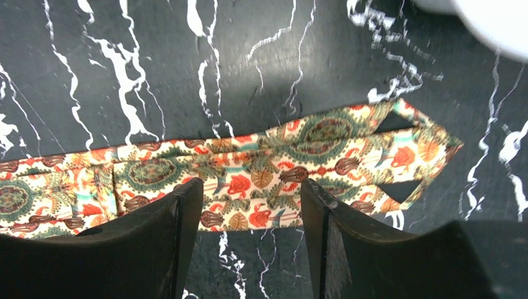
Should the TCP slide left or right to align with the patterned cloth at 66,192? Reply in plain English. The side of the gripper that the patterned cloth at 66,192 is on is the left.
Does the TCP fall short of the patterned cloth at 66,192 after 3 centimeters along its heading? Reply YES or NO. NO
